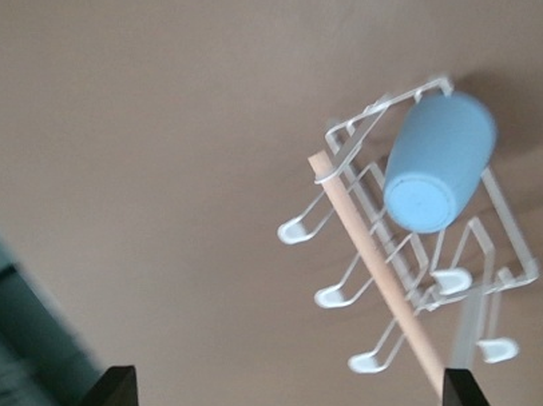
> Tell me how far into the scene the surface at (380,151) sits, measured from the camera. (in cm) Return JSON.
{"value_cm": 52.3}
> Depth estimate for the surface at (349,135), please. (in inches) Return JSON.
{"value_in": 20.9}
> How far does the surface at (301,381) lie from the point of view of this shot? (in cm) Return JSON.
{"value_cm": 72.9}
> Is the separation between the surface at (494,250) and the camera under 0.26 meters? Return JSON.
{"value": false}
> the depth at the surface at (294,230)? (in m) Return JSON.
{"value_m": 0.421}
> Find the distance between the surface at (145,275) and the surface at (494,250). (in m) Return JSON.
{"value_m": 0.485}
